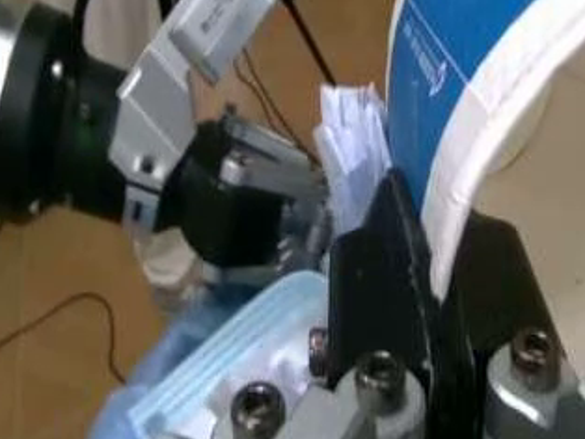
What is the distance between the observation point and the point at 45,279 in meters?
1.699

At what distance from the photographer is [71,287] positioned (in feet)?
5.416

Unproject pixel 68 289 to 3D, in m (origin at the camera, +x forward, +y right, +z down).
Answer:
(1.646, -0.587, 0.136)

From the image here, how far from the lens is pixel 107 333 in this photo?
1.501 meters

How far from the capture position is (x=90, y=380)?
141.9 centimetres

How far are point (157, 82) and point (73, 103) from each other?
0.134ft

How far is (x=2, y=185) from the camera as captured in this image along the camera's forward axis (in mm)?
282

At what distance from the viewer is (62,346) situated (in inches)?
59.75

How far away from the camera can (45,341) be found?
1549mm

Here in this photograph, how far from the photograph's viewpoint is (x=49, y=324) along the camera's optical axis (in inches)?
62.35

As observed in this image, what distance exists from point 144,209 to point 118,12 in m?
0.775

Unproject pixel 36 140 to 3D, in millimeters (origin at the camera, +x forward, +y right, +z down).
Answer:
(279, -114, -27)

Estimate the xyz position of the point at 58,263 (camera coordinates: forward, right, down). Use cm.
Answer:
(172.9, -64.2, 8.9)

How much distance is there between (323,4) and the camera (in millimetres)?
2286
